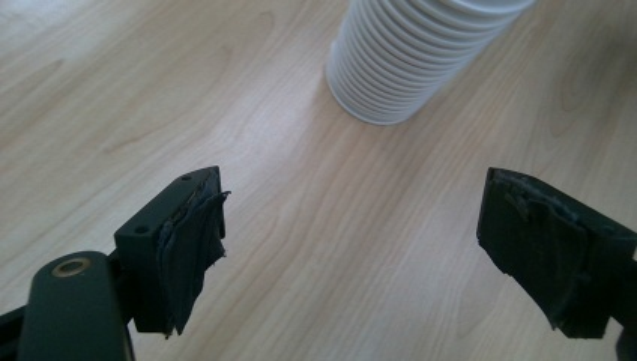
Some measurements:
- how far away is the spot at column 389, row 167 from the camera in this shot
Answer in centimeters. Just the number.
= 21.5
- What depth does the camera see the spot at column 169, row 224 at? Answer in centimeters. Just the number.
= 7.0
- Compute the depth of the spot at column 182, row 66 in camera coordinates. Answer in centimeters. Just the number.
= 20.2
- Any idea how far the spot at column 182, row 66 is from the spot at column 389, row 167? Answer in centimeters. Just the number.
= 14.6
- Find the real distance, not the image one, between the spot at column 160, row 104 and the spot at column 66, row 139. Answer in centimeters. Just the number.
= 5.1
- Tell me the distance between the camera and the spot at column 66, row 139. Answer in centimeters. Just the number.
= 17.5
